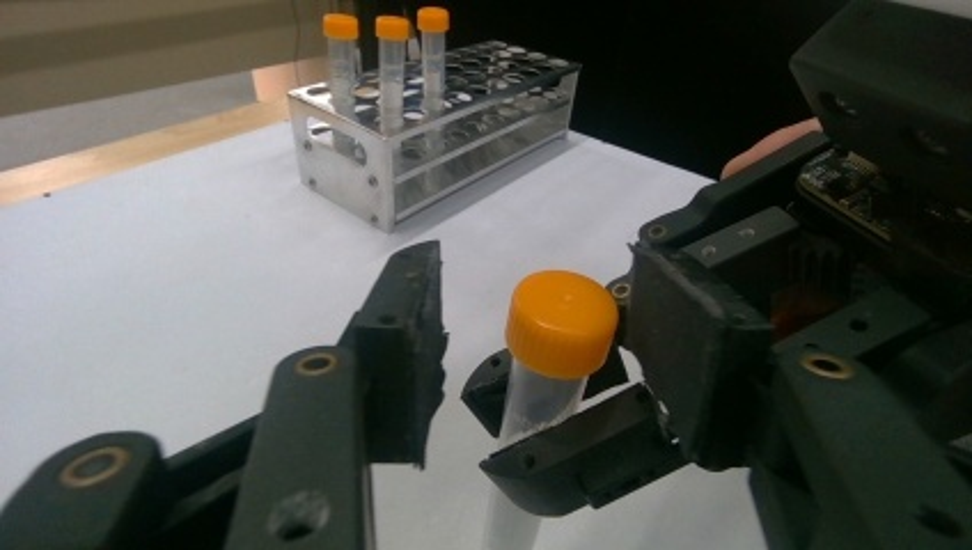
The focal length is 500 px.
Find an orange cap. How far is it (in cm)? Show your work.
Pixel: (562, 324)
Edge pixels: (510, 312), (613, 338)
Size in pixels = sqrt((613 - 510)^2 + (338 - 312)^2) = 106 px
Real size: about 2.0 cm
Depth = focal length * real size / size in pixels = 500 * 2.0 / 106 = 9.4 cm
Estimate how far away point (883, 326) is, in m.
0.097
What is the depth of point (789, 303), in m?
0.142
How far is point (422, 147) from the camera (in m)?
0.339
